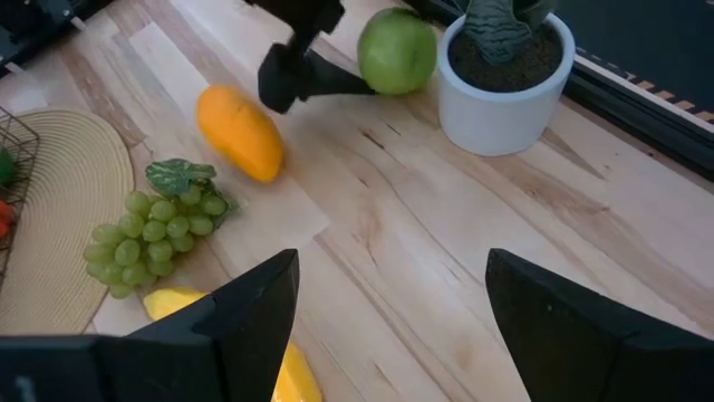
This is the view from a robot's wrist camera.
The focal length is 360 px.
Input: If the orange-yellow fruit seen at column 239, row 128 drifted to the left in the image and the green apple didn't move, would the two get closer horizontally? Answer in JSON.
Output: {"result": "no"}
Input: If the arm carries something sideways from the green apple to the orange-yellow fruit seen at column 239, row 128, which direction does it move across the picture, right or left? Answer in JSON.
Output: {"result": "left"}
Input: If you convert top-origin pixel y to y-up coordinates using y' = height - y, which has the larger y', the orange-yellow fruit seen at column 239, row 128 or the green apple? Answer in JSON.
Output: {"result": "the green apple"}
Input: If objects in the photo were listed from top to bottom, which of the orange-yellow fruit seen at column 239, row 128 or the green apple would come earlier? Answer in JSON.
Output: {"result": "the green apple"}
